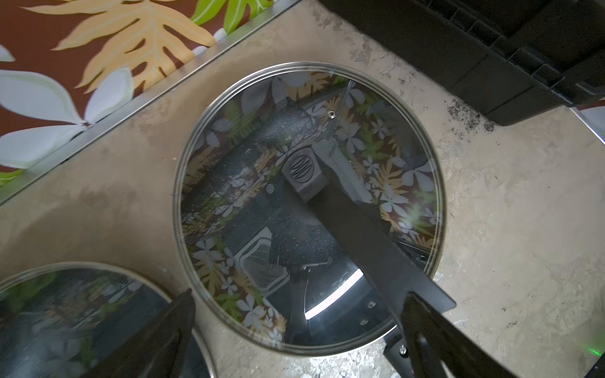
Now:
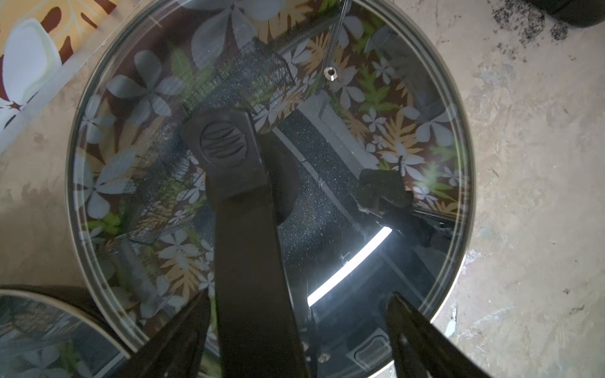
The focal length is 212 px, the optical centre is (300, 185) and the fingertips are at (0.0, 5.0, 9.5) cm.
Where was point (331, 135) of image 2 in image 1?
[339, 172]
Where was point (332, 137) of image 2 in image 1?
[340, 173]
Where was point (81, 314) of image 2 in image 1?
[150, 283]
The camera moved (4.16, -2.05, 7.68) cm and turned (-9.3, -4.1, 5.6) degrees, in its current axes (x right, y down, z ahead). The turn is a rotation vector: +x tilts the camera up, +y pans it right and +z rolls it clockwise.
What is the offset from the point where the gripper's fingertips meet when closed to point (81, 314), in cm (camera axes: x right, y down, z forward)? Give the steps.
In image 1: (150, 283)
Lens distortion: small
With the camera's turn undone = (150, 283) rotated by (9.3, 4.1, -5.6) degrees = (187, 252)
Disparity in x = 187 − 81 = 106 px
Pixels from centre = 187 − 300 = -113 px
Depth = (focal length × move right − pixels from centre × move ahead) ÷ disparity = (212 × 4.16 − (-113) × 7.68) ÷ 106 = (881.92 − (-867.84)) ÷ 106 = 1749.76 ÷ 106 = 16.5 cm
Right of the camera ≈ -17.1 cm
Down from the camera ≈ 9.4 cm
From the fingertips = (right, down, depth) − fingertips = (-17.1, 9.4, 16.5) − (0.0, 5.0, 9.5) = (-17.1, 4.4, 7.0) cm
Between the fingers? no
